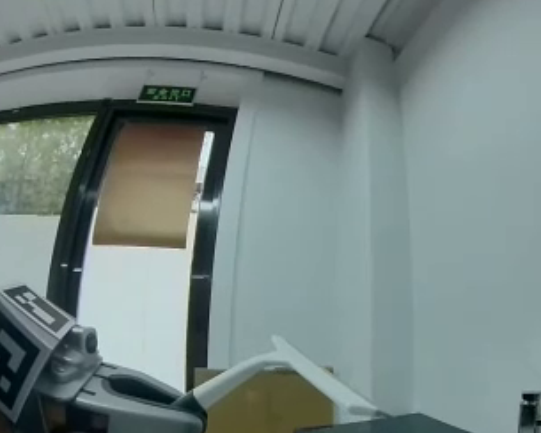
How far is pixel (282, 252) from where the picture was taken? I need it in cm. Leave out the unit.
128.1
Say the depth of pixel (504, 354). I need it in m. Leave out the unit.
0.456
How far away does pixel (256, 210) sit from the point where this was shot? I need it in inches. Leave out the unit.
53.9
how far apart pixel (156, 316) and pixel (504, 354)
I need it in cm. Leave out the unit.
153.1
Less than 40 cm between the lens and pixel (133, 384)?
yes
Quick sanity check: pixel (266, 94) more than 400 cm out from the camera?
no
